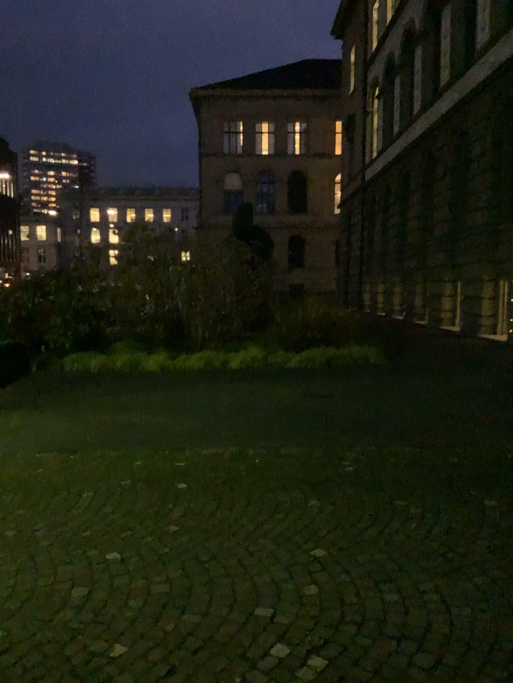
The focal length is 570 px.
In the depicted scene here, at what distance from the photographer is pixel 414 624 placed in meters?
2.69

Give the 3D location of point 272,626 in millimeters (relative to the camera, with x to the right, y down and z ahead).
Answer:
(80, 1378, 2678)

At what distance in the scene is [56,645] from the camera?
2.58 metres

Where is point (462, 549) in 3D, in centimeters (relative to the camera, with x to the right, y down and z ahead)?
(125, 130, 344)

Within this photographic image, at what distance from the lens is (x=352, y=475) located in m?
4.68

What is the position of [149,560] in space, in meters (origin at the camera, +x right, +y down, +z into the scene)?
(-0.62, 1.33, 3.35)

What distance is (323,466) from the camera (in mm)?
4871

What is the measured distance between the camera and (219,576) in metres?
3.15

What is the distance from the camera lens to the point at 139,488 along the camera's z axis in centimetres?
450

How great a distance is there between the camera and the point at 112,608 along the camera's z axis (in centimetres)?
286

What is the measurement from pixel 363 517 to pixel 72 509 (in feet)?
6.80

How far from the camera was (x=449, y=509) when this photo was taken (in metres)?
4.01

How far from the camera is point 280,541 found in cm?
356

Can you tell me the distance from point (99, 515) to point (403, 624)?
224 centimetres
